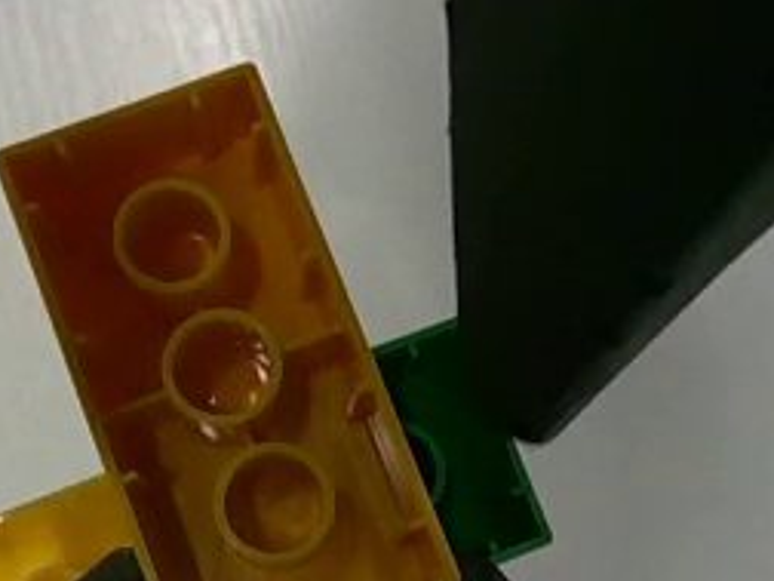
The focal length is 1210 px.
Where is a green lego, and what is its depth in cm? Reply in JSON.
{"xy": [480, 496], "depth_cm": 16.0}
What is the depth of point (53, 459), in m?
0.297
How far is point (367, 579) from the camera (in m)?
0.140
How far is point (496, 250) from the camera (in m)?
0.121
